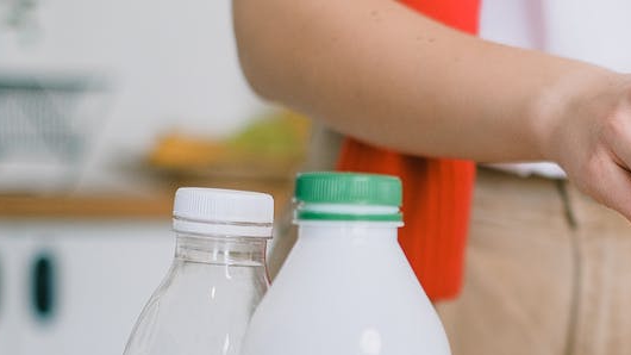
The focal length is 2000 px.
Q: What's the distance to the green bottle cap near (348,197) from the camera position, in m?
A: 0.708 m
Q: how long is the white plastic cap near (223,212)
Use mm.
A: 40 mm
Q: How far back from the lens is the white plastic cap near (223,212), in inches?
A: 31.5 in
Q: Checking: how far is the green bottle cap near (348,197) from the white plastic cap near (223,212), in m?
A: 0.108 m
